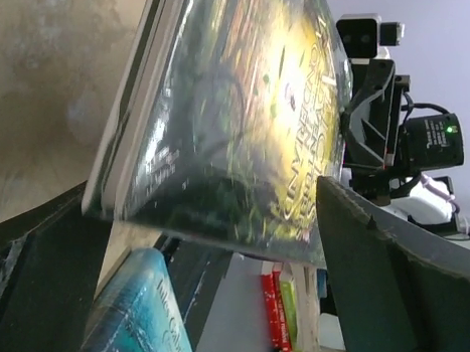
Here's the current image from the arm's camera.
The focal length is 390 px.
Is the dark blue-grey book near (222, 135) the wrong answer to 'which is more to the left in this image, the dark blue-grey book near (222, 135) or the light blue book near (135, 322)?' yes
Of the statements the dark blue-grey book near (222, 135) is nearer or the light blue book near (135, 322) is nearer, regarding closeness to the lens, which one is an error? the light blue book is nearer
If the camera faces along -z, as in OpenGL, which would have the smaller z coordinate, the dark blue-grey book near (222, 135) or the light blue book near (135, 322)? the light blue book
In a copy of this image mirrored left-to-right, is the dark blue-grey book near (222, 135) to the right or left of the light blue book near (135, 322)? left
